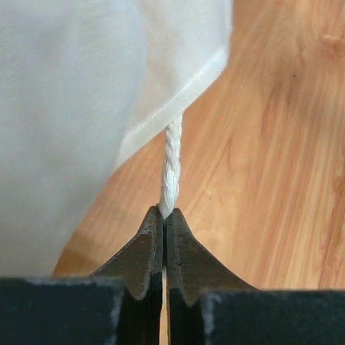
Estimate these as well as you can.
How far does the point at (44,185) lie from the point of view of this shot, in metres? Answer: The camera is separated from the point at (44,185) by 0.202 metres.
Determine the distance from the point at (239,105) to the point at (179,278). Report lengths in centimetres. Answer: From the point at (239,105) to the point at (179,278) it is 22.3 centimetres.
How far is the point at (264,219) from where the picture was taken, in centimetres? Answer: Measured from the camera, the point at (264,219) is 26.6 centimetres away.
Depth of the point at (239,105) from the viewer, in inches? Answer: The point at (239,105) is at a depth of 11.0 inches.
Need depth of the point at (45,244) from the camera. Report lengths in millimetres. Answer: The depth of the point at (45,244) is 203 millimetres.
